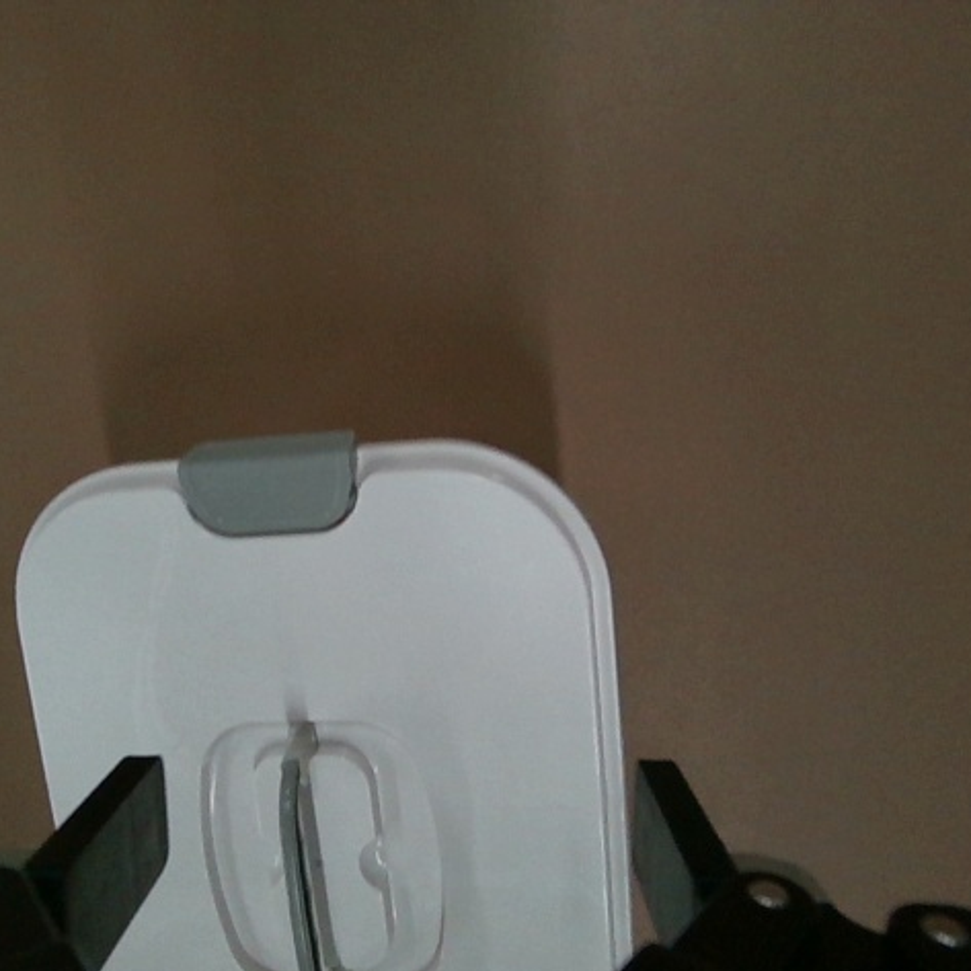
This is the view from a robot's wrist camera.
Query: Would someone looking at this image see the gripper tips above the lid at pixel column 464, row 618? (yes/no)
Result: No.
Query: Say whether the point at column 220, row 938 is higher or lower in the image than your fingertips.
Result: Lower.
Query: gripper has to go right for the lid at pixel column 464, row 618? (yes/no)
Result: Yes.
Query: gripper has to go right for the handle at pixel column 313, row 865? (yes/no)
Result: No.
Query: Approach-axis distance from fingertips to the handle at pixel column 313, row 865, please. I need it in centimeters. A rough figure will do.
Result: 14
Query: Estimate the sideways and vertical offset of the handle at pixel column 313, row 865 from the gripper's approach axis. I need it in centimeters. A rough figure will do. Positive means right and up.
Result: (-4, -10)
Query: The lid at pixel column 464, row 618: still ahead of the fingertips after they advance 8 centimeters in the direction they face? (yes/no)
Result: Yes.
